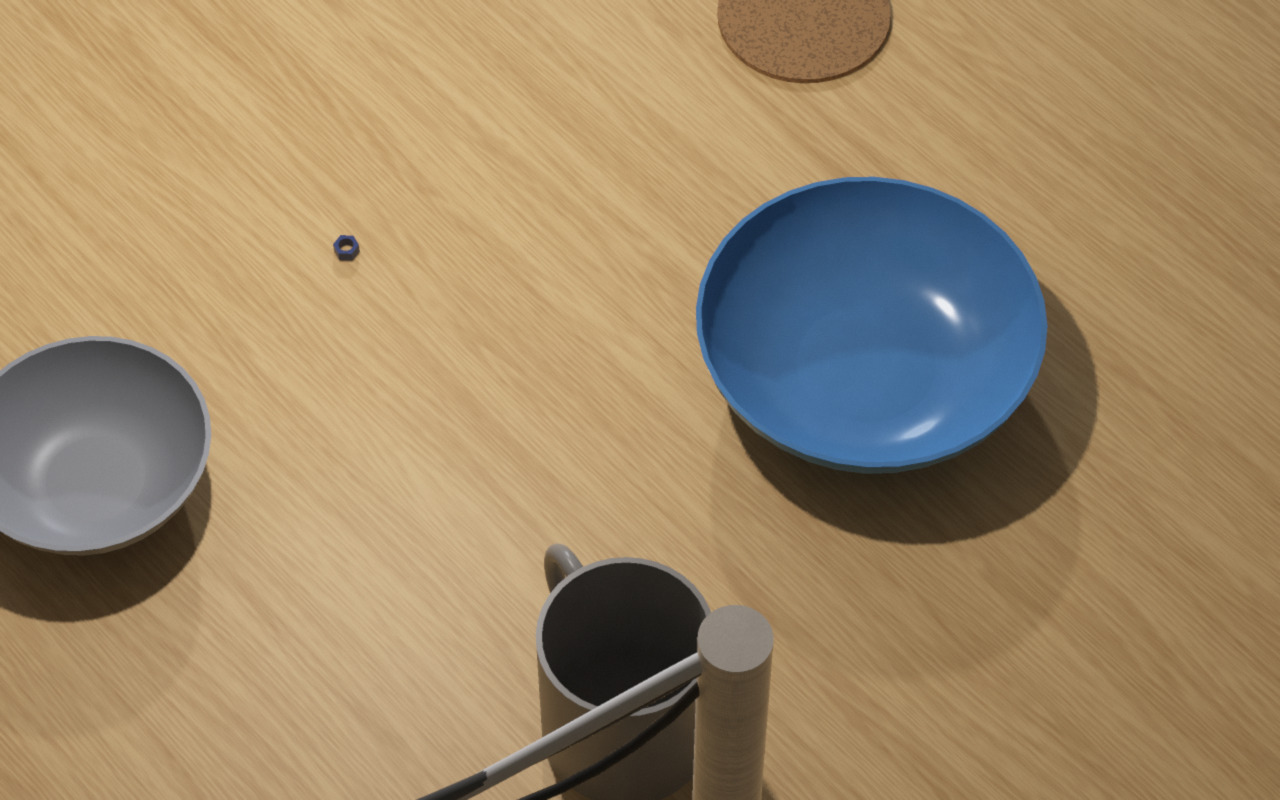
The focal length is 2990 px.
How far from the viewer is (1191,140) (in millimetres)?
1739

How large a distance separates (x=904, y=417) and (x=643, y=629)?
207mm

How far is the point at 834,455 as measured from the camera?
160.5 cm

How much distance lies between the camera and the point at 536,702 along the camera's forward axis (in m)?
1.543

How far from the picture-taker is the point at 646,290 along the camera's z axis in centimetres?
168.3

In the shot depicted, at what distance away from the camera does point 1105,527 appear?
159.9 cm

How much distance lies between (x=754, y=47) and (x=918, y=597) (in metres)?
0.378

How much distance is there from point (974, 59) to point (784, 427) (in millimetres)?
292

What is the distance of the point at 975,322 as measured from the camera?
1656 mm

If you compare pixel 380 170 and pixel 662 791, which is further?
pixel 380 170

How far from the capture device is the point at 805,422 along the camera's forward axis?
1629mm

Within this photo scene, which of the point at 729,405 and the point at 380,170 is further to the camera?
the point at 380,170

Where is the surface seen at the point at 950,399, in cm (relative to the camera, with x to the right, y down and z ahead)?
(17.0, 0.0, 163.7)

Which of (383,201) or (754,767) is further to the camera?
(383,201)

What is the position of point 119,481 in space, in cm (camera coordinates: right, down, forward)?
(-28.0, 4.4, 161.0)

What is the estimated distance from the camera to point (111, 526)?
159.5 cm

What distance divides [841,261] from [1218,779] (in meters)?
0.363
